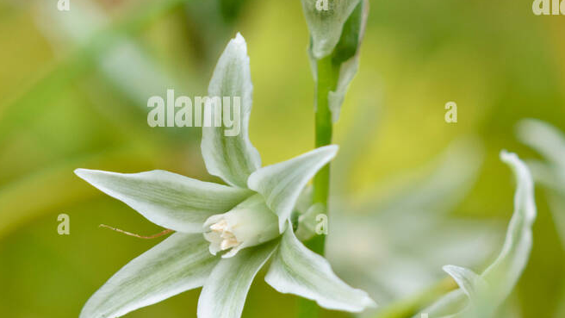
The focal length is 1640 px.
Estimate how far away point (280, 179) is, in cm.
20.3
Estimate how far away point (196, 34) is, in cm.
31.0
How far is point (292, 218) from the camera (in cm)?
20.8
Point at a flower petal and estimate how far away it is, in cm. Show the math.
Location: (166, 196)
Edge pixels: (78, 177), (233, 206)
Size in pixels = √((233 − 78)² + (206 − 177)²) = 158 px
Actual size ≈ 2.0 cm
Depth = focal length × actual size / size in pixels = 1640 × 2.0 / 158 = 20.8 cm
